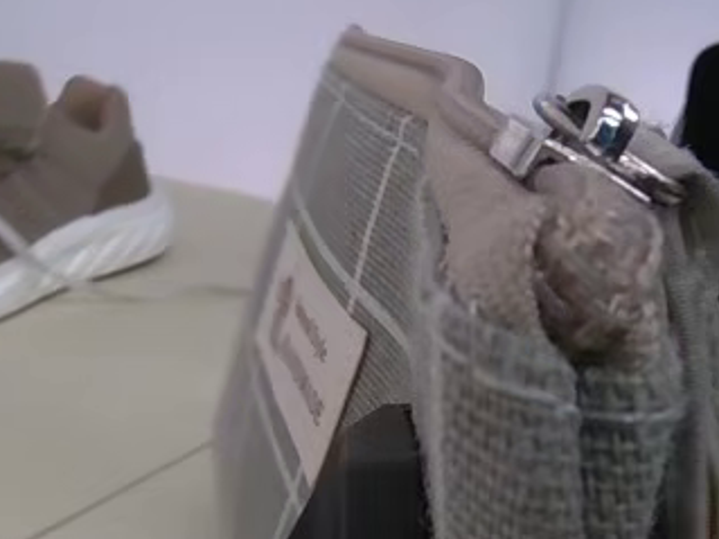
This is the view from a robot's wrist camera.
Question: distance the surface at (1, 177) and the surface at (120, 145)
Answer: 0.088 metres.

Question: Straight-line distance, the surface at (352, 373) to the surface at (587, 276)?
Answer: 0.080 metres.

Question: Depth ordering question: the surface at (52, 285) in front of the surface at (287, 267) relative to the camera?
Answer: No.

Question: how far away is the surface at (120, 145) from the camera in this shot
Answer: 0.523 metres.

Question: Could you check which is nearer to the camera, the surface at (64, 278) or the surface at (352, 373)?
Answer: The surface at (352, 373).

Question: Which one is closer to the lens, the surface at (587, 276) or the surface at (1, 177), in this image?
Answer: The surface at (587, 276).

